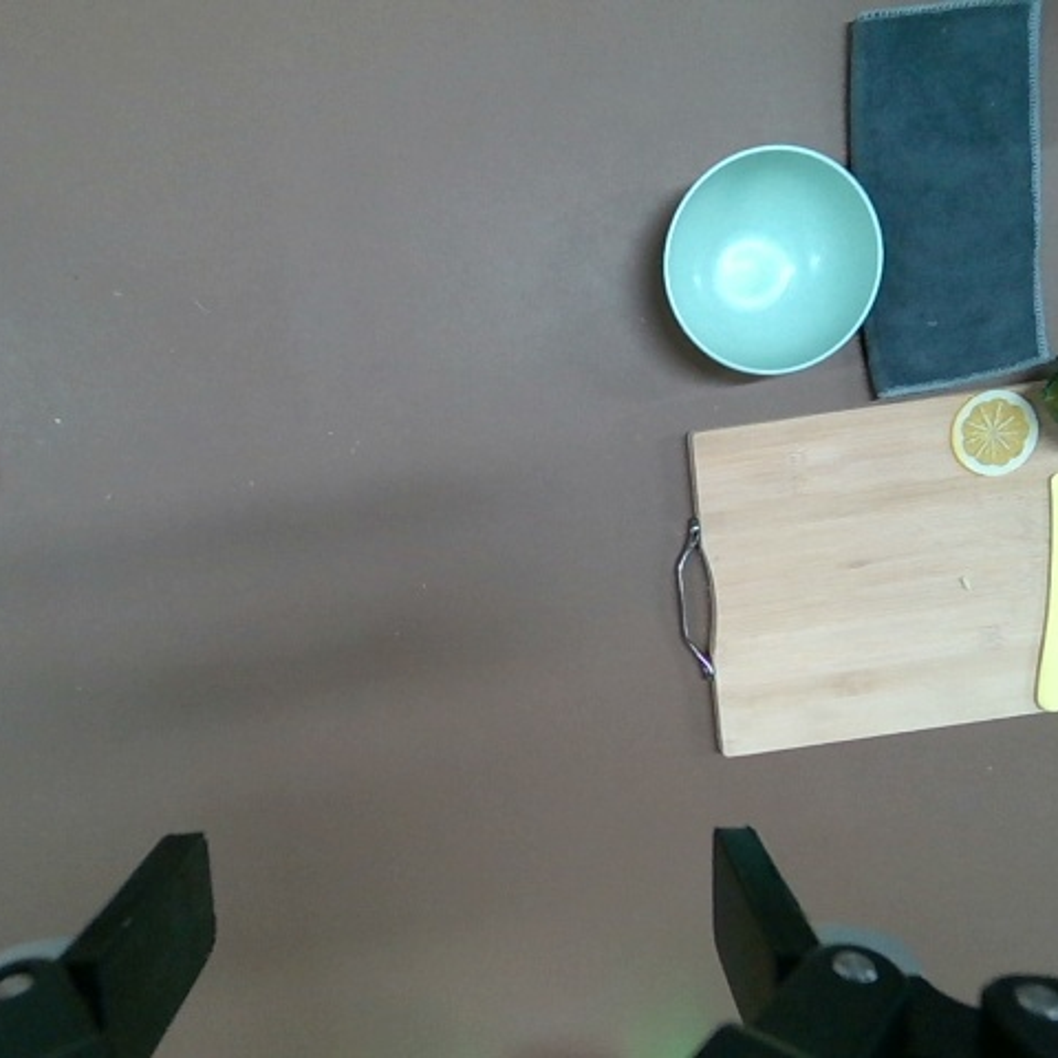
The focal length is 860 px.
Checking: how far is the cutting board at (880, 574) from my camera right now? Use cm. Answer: 58.7
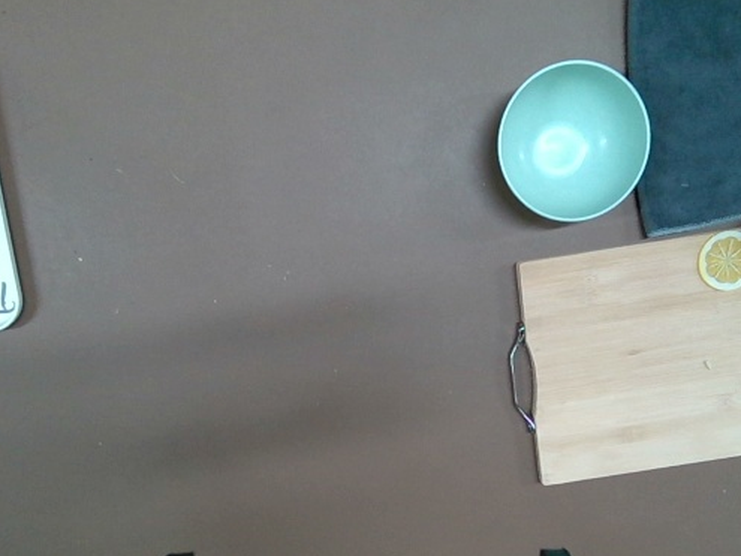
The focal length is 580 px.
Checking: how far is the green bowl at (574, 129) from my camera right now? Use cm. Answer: 53.4
